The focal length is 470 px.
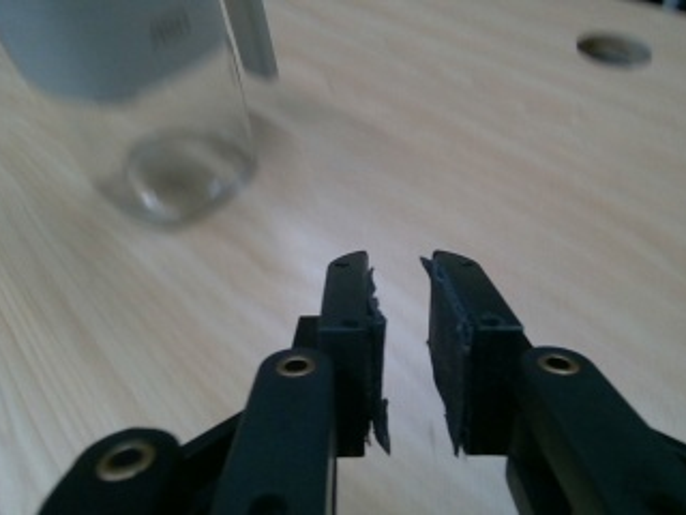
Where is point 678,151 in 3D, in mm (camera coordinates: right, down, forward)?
(180, -57, 241)

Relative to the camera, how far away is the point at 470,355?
0.074 meters

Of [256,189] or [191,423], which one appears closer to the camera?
[191,423]

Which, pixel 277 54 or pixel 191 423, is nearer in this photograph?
pixel 191 423

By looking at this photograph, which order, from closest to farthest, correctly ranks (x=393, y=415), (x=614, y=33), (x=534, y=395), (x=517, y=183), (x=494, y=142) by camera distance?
(x=534, y=395) → (x=393, y=415) → (x=517, y=183) → (x=494, y=142) → (x=614, y=33)

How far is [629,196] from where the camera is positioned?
0.728 ft

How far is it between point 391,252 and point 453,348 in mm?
128

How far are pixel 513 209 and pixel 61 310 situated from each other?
0.677ft

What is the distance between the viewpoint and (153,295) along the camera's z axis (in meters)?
0.201

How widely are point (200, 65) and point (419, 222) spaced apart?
4.68 inches

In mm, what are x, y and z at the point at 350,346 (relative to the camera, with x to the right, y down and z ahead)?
(1, 14, 75)

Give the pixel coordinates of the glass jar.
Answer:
(138, 97)

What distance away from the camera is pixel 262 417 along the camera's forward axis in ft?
0.199

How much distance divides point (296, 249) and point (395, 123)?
0.344ft

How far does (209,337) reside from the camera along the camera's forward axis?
7.34 inches

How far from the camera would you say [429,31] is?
1.104 feet

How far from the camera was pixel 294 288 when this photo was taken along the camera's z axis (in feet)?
0.653

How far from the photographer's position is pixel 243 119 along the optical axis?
0.774ft
